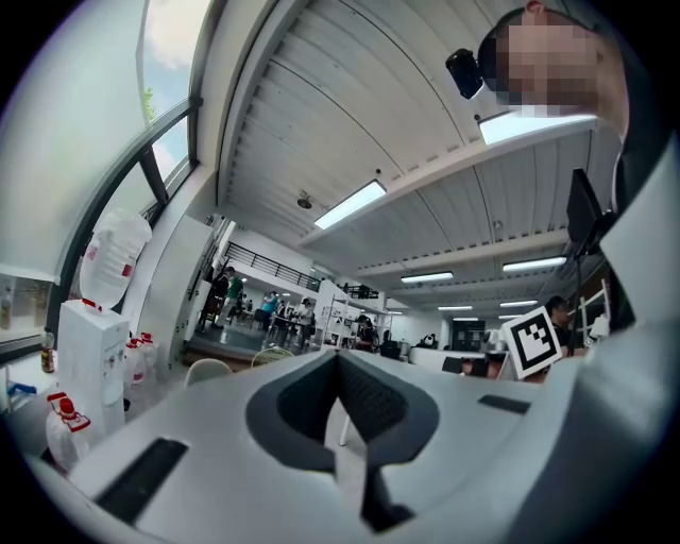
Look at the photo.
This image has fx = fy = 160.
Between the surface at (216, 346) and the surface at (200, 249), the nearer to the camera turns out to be the surface at (200, 249).
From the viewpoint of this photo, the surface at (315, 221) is 2.26m away.
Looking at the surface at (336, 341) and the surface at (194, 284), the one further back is the surface at (336, 341).
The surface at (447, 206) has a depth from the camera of 1.83m.
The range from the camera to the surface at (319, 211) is 2.57m.
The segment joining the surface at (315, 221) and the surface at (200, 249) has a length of 1.52m.
